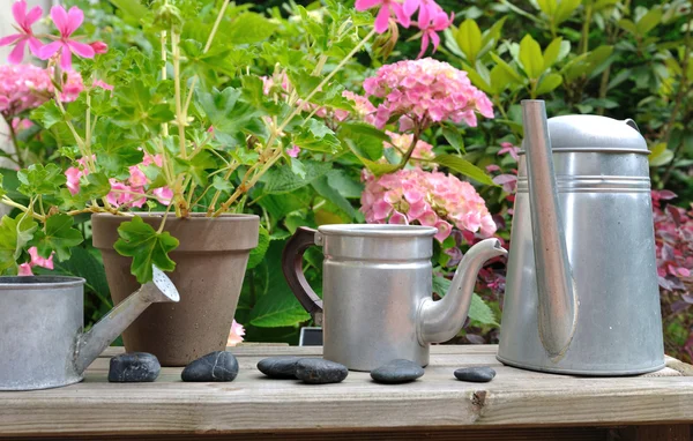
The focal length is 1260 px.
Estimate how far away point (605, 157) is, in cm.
132.5
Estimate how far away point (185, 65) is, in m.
1.195
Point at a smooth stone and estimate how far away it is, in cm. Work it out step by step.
Pixel: (211, 367)
Opposite edges: (180, 374), (237, 363)
Size in pixels = sqrt((237 - 180)**2 + (374 - 363)**2) = 58 px
True size ~ 5.9 cm
Depth = focal length * true size / size in pixels = 1260 * 5.9 / 58 = 128.2 cm
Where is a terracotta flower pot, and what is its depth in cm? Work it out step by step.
Pixel: (192, 278)
Opposite edges: (149, 352), (221, 216)
Size in pixels = sqrt((221 - 149)**2 + (352 - 216)**2) = 154 px
True size ~ 16.5 cm
Depth = focal length * true size / size in pixels = 1260 * 16.5 / 154 = 135.0 cm
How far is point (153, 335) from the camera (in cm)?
134.8
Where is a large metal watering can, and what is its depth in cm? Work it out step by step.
Pixel: (581, 251)
Opposite edges: (579, 117), (583, 373)
Size in pixels = sqrt((583 - 579)**2 + (373 - 117)**2) = 256 px
True size ~ 26.9 cm
Depth = focal length * true size / size in pixels = 1260 * 26.9 / 256 = 132.4 cm
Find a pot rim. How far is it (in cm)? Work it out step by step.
Pixel: (179, 218)
Opposite edges: (91, 215), (258, 217)
Size in pixels = sqrt((258 - 91)**2 + (217 - 215)**2) = 167 px
True size ~ 18.1 cm
Depth = focal length * true size / size in pixels = 1260 * 18.1 / 167 = 136.6 cm
